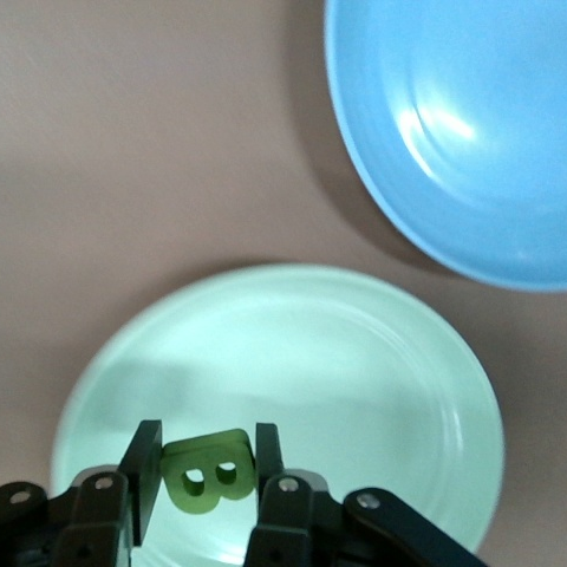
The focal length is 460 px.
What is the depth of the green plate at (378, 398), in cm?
20.5
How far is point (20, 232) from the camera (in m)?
0.196
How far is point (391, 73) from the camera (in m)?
0.188
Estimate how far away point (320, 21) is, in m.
0.188
